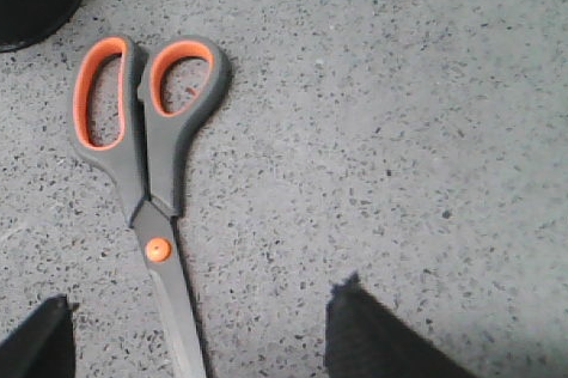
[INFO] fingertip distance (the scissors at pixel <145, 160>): 0.149 meters.
